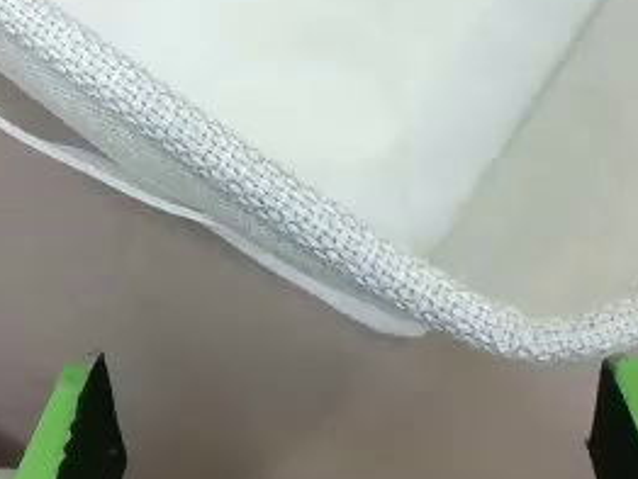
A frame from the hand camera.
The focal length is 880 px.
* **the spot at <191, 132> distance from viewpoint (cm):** 11.1
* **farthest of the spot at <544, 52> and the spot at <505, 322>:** spot at <544, 52>
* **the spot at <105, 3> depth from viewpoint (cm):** 24.9
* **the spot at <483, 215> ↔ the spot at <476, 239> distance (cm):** 1.3
